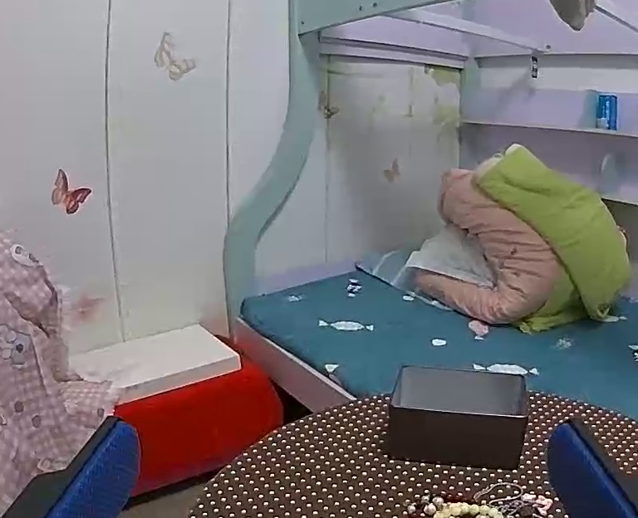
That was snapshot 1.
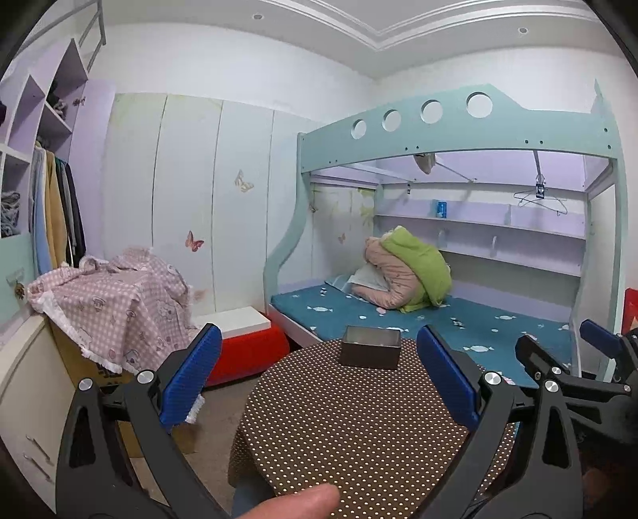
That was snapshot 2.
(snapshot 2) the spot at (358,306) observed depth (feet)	5.4
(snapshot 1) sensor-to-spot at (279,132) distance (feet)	5.6
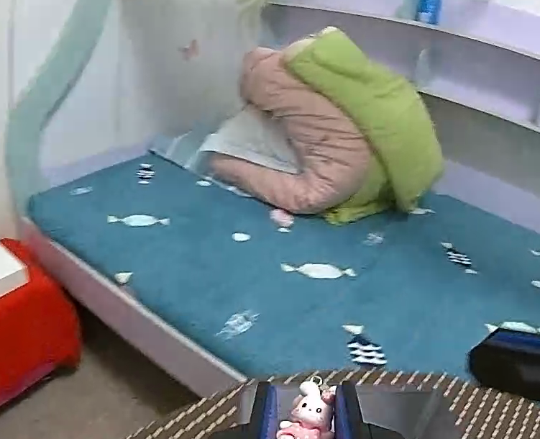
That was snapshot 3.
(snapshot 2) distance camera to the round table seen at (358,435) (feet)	1.1
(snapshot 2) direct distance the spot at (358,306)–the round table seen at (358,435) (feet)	4.4
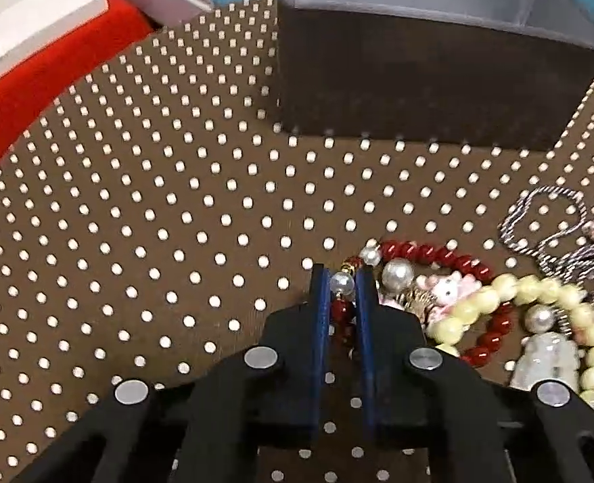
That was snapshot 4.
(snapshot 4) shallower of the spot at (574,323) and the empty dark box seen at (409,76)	spot at (574,323)
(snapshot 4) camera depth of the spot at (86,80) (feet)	0.7
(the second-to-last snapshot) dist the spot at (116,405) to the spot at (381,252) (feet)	2.8
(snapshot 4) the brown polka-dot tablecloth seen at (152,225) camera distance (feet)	0.5
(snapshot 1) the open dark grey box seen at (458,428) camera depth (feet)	1.6
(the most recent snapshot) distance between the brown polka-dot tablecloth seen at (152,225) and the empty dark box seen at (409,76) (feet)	0.4
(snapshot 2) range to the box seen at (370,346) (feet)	1.8
